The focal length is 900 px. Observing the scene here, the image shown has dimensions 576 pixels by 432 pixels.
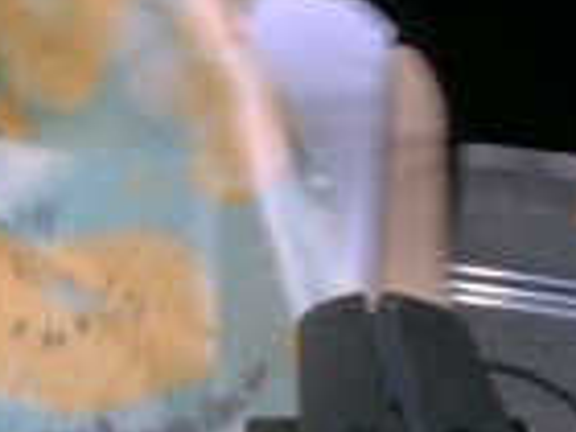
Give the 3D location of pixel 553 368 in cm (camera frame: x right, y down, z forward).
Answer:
(36.7, 21.1, 121.7)

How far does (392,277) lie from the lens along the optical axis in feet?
0.989

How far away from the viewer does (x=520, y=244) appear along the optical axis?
1.420m

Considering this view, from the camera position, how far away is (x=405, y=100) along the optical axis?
0.396 metres

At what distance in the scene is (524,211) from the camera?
149.0cm

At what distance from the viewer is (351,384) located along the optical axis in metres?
0.089

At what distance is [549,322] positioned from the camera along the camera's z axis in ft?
4.229

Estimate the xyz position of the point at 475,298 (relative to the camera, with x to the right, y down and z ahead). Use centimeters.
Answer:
(27.4, 12.2, 130.2)

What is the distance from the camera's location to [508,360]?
1.219m

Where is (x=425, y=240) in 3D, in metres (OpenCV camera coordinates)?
(0.050, 0.009, 0.323)

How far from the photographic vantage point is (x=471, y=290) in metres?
1.317

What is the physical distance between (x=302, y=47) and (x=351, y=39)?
0.083 ft

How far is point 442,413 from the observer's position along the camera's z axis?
0.272ft
